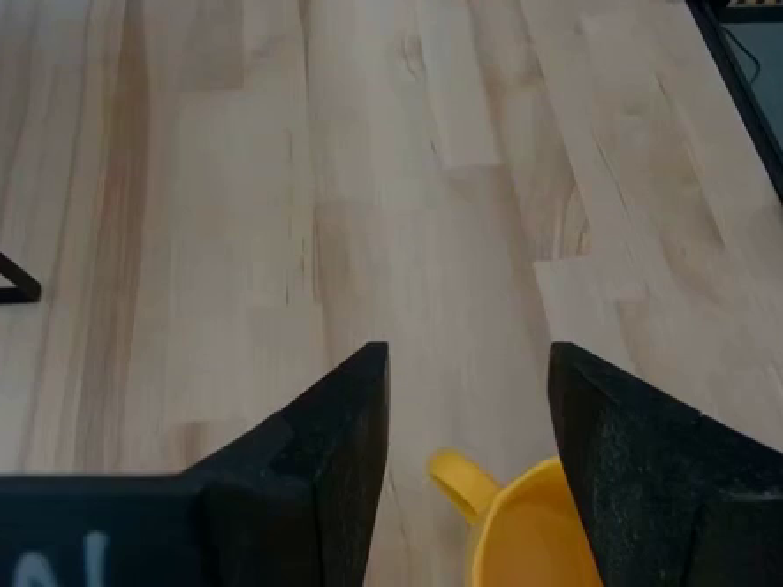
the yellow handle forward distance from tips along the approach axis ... 3.9 in
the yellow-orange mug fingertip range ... 9.1 in
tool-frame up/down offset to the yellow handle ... down by 4.3 in
